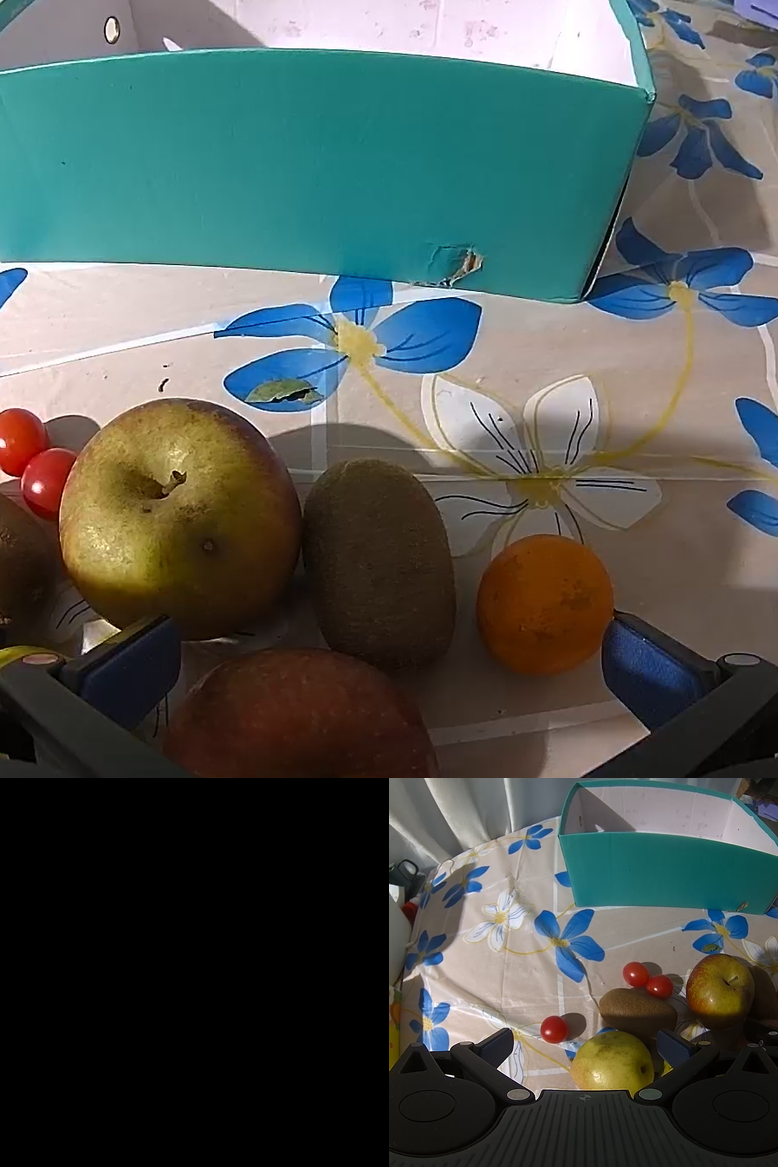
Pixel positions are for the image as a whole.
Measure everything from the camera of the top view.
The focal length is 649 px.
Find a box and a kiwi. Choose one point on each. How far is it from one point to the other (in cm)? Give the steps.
Box: pixel (294, 160), depth ≈ 21.1 cm
Kiwi: pixel (381, 563), depth ≈ 18.1 cm
Gap across the image ≈ 14.0 cm
Depth gap = 21.1 − 18.1 = 3.0 cm
Distance = √(gap across the image² + depth gap²) = √(14.0² + 3.0²) = 14.3 cm
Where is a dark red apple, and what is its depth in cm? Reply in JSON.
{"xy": [303, 727], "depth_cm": 14.1}
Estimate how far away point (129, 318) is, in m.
0.258
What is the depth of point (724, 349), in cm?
25.8
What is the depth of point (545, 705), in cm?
19.1
